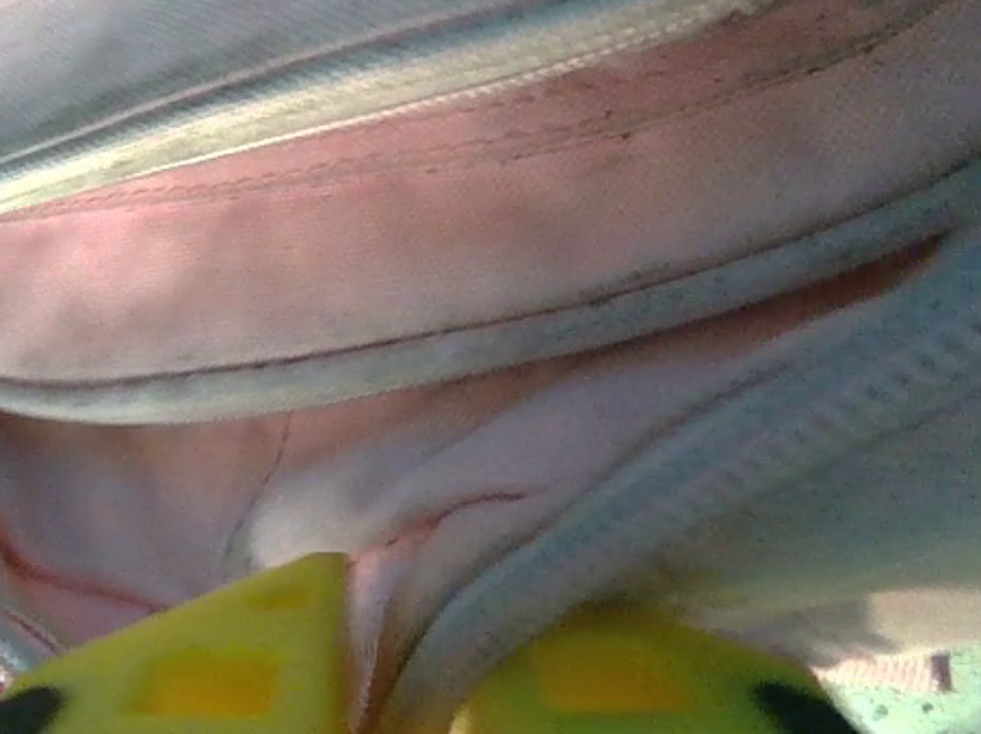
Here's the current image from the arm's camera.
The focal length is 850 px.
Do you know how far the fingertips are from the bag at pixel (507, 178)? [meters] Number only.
0.048
